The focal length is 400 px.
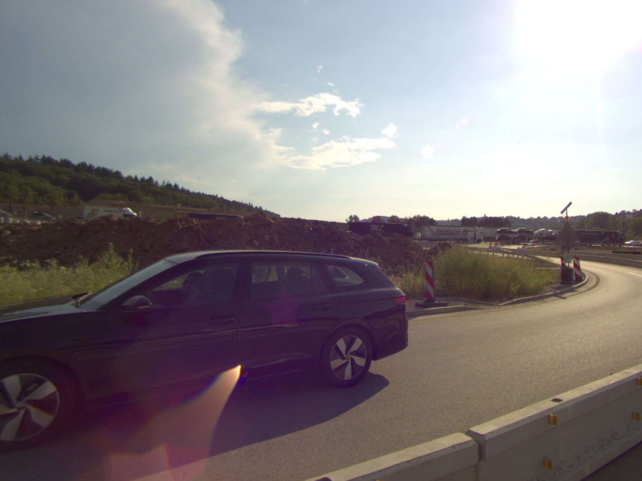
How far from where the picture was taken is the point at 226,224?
18364mm

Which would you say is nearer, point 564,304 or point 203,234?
point 564,304

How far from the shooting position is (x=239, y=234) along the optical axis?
1831cm

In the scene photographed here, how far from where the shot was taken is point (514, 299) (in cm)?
1161

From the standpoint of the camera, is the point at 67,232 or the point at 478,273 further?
the point at 67,232

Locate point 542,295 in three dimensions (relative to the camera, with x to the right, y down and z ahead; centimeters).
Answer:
(727, 173, 1263)

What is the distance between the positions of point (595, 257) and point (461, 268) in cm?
3338

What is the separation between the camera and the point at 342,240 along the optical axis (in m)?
18.7

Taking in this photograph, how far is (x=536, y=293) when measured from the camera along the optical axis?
12.6m

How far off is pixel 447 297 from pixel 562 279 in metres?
8.70

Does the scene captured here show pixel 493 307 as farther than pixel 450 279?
No

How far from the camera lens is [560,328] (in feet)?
23.6

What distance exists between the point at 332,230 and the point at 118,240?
907 cm

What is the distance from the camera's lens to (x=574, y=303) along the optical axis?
1086 cm

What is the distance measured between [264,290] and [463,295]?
9138 millimetres

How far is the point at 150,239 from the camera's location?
1699 centimetres

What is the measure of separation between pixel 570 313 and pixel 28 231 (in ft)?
66.5

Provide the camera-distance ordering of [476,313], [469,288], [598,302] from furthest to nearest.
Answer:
[469,288] > [598,302] > [476,313]

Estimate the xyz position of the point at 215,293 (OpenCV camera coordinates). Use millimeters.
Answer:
(-990, 483, 3879)

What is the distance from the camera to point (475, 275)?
41.9ft

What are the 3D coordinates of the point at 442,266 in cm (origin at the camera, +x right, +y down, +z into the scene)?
(410, 84, 1316)

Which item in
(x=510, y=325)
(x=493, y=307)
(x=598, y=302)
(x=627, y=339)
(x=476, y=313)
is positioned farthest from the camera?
(x=598, y=302)

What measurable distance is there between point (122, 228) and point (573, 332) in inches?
665
